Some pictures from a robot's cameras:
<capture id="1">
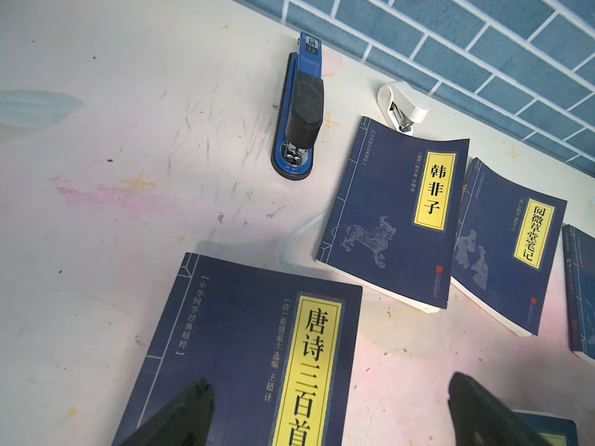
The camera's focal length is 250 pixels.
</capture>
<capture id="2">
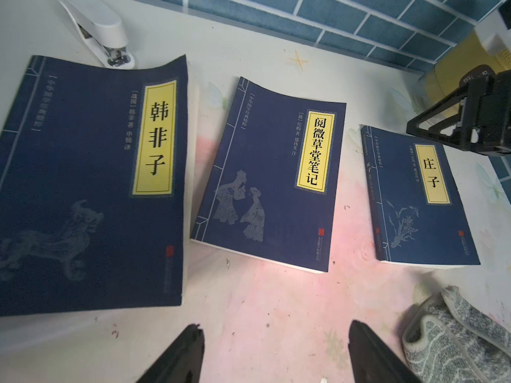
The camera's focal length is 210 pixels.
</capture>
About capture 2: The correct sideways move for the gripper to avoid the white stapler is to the right.
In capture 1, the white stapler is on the right.
